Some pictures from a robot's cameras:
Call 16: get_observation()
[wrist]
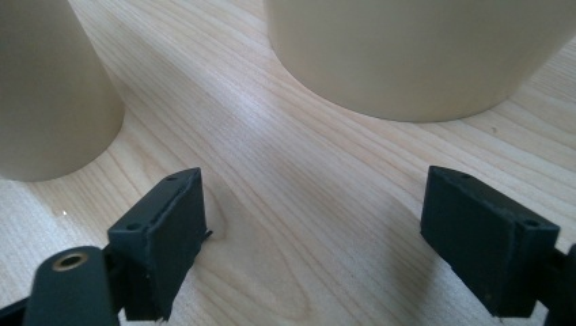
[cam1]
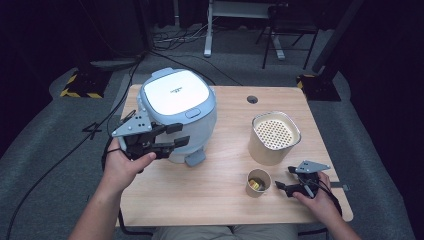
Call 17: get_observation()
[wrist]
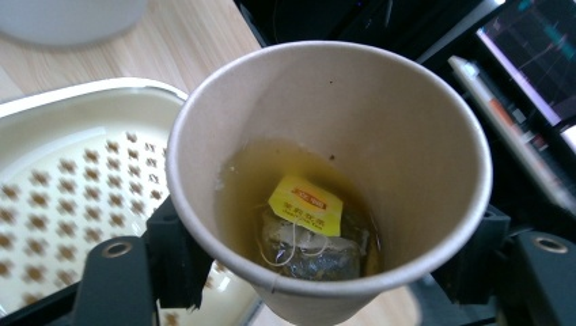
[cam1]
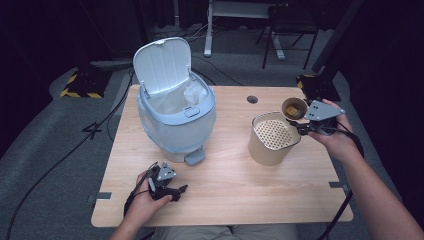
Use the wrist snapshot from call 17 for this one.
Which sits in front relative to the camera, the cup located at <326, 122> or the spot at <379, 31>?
cup located at <326, 122>
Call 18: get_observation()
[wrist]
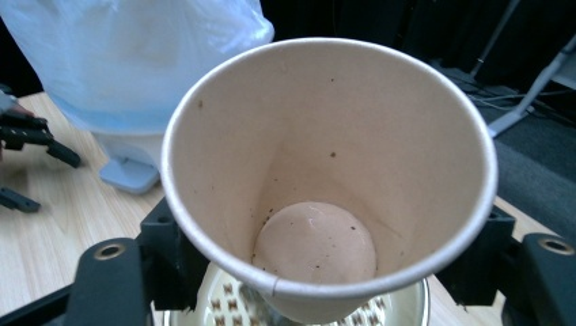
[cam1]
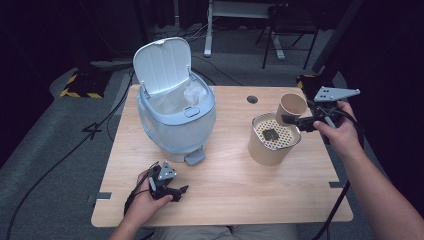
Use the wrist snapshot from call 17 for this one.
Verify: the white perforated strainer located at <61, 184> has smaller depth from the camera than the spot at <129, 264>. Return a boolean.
false
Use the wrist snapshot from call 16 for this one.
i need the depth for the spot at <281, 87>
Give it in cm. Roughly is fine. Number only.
14
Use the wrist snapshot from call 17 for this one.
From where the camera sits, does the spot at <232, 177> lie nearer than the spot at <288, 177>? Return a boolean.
true
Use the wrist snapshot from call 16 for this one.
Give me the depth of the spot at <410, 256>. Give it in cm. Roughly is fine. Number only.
10
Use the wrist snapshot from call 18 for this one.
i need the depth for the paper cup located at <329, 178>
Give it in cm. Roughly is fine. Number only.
14
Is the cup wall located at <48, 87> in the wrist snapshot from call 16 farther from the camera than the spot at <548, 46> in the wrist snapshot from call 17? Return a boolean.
false
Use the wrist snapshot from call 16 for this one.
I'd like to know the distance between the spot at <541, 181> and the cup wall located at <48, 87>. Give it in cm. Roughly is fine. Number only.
17
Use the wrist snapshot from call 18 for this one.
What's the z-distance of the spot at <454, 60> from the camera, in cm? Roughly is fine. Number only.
203
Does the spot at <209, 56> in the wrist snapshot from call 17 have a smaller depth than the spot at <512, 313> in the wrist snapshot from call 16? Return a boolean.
false
